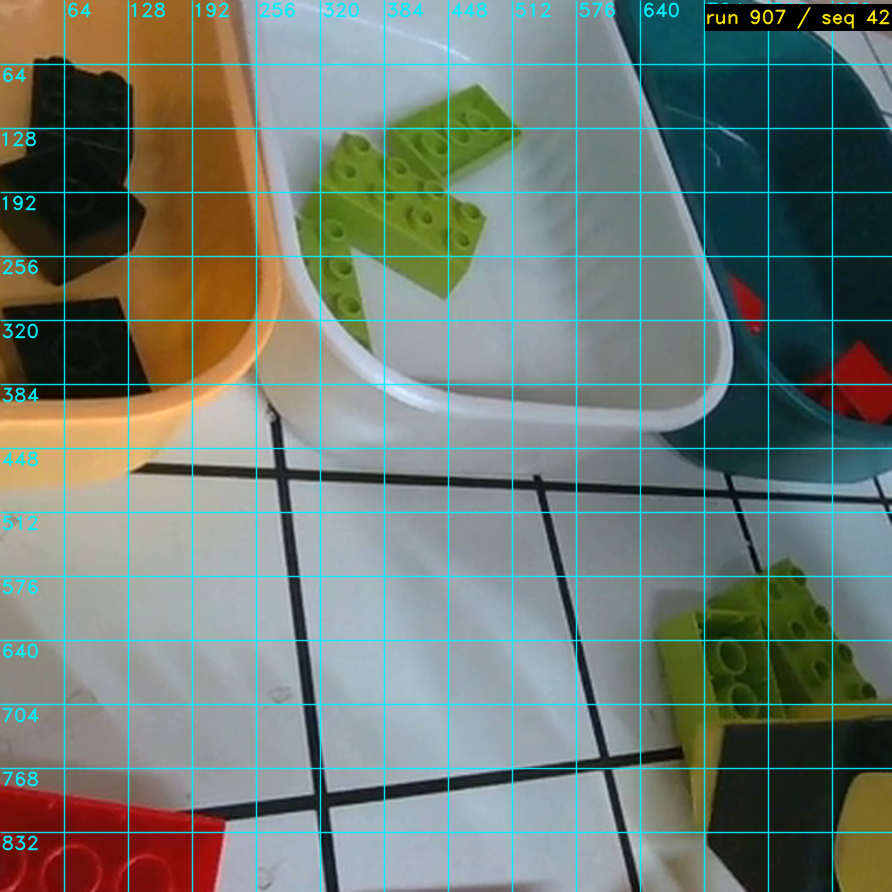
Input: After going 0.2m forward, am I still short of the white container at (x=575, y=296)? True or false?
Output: True
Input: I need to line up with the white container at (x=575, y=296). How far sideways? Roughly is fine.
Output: 0.07m to the right to line up with the white container at (x=575, y=296).
